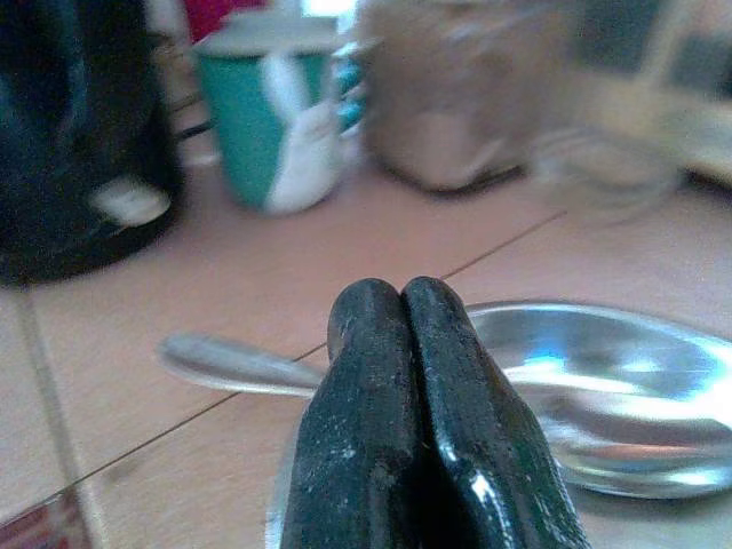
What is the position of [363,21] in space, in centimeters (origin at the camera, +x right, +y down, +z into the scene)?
(-0.4, -15.6, 28.0)

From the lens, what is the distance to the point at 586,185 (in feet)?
0.943

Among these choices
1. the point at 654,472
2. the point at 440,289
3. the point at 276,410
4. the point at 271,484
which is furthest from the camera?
the point at 276,410

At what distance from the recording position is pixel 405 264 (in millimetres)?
259

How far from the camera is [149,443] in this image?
0.177 meters

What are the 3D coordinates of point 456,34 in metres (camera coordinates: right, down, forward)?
(0.046, -0.126, 0.239)

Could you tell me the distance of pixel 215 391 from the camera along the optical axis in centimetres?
19.3

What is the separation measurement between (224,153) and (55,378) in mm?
143

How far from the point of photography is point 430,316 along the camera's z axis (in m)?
0.079

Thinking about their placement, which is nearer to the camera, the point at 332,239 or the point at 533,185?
the point at 332,239

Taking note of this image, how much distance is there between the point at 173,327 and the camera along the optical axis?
8.81 inches

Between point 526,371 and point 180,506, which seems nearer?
point 180,506

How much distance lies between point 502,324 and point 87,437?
175 millimetres

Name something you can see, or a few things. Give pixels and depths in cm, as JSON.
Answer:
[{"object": "steel dish", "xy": [606, 376], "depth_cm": 18.4}]

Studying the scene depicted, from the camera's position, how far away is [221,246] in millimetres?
271

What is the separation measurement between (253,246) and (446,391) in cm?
22.6

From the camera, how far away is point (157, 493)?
16.1 cm

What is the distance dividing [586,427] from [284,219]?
203mm
